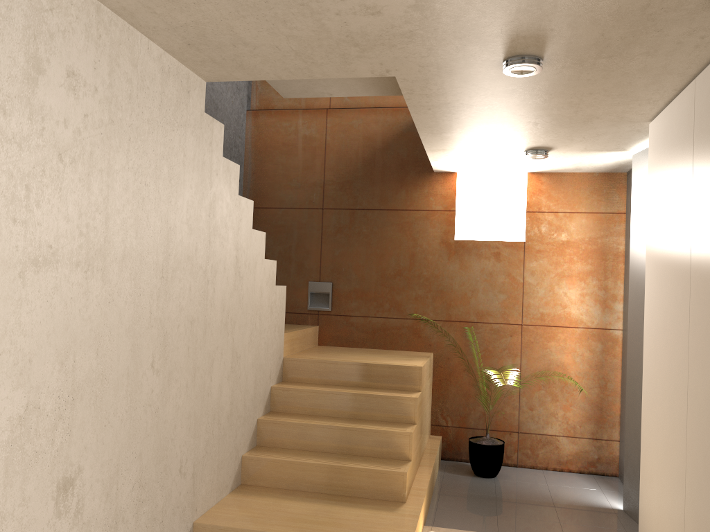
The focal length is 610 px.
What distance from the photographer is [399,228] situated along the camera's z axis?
5.51 meters

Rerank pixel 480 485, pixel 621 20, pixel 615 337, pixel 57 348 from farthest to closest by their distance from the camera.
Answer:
pixel 615 337, pixel 480 485, pixel 621 20, pixel 57 348

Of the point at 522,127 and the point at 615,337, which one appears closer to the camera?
the point at 522,127

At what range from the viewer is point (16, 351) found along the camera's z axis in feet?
6.46

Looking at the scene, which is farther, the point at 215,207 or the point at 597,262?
the point at 597,262

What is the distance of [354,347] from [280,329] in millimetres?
1166

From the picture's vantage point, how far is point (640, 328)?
4128 millimetres

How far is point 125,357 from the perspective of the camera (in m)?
2.57

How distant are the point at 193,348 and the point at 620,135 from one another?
294 centimetres

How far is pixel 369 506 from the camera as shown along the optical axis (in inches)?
141

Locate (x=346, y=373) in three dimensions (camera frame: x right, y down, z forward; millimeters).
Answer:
(-64, 796, 4539)

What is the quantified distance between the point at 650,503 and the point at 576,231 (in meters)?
2.47

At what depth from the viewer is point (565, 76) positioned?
9.59 feet

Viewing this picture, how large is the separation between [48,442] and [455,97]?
2.50 m

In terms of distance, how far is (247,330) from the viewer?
3.91 metres

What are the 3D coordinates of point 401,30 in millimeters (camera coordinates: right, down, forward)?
(185, -949, 2472)

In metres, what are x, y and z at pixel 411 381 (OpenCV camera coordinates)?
(0.41, 0.83, 4.44)

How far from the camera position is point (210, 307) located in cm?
337

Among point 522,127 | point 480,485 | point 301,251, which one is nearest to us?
point 522,127

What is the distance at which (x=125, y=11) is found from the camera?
2.40 metres

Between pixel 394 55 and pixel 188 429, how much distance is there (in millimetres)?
2100

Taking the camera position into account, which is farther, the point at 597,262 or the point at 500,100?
the point at 597,262

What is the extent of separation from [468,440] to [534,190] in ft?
7.33
